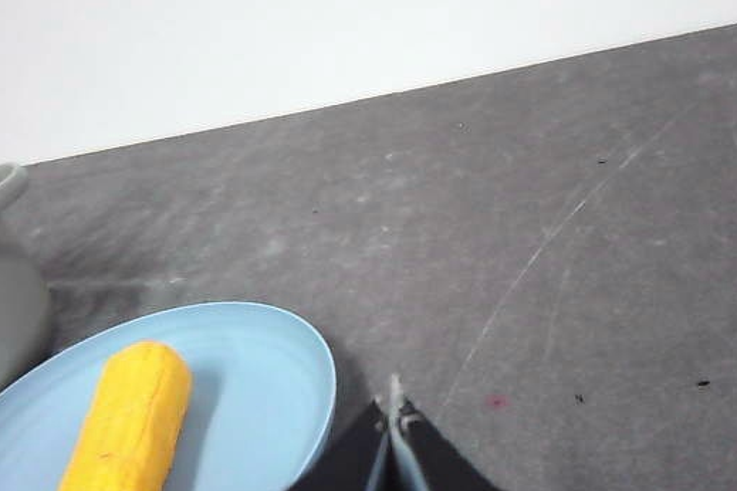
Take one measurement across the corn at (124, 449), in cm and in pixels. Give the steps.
Actual span ≈ 4.0 cm
Opposite edges: (80, 435), (171, 464)
Span in the image = √((171 - 80)² + (464 - 435)²) = 96 px
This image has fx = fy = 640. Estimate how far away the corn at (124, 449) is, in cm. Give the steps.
Depth = focal length · actual span / span in the image = 640 · 4.0 / 96 = 26.7 cm
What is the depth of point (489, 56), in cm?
72.1
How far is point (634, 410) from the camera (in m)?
0.273
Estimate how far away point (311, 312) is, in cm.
39.4
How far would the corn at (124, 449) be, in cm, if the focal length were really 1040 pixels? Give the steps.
Depth = focal length · actual span / span in the image = 1040 · 4.0 / 96 = 43.3 cm
